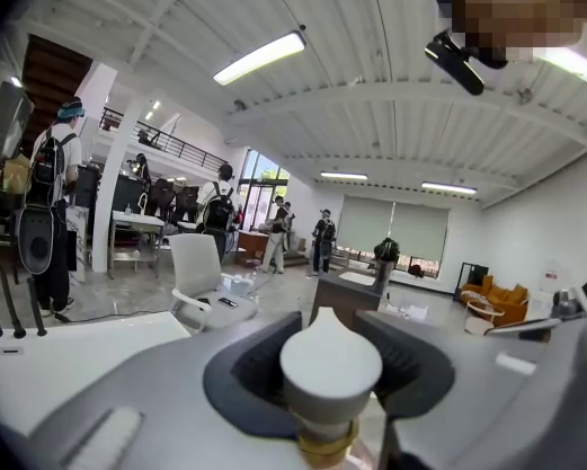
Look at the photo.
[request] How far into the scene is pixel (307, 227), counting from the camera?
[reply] ~500 cm
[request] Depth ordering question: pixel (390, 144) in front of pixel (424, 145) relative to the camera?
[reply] no
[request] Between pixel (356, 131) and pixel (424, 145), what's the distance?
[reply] ~118 cm
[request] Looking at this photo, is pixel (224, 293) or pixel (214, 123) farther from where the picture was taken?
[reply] pixel (214, 123)
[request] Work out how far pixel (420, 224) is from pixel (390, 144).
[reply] ~240 cm
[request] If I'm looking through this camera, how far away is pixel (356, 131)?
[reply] ~240 cm
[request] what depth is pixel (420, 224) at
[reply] ~362 cm
